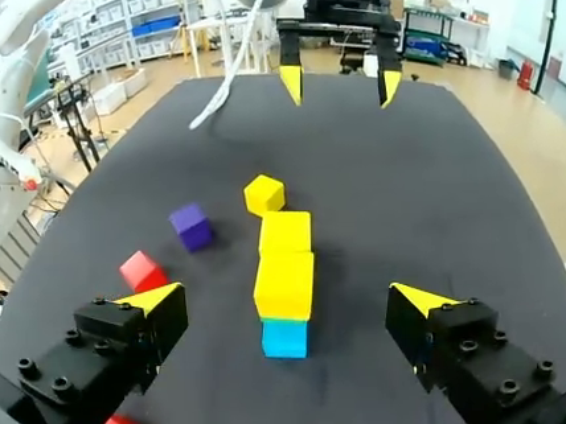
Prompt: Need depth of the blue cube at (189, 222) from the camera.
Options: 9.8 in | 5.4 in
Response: 9.8 in

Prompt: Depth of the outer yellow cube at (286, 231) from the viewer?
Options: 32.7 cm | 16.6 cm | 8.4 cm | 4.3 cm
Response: 16.6 cm

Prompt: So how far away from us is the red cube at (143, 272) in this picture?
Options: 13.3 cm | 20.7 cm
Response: 20.7 cm

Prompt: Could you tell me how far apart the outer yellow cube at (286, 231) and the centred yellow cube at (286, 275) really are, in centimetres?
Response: 3.0 cm

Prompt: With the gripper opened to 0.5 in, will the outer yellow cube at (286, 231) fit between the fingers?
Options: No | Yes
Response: No

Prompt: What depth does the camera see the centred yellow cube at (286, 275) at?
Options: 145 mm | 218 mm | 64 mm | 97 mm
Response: 145 mm

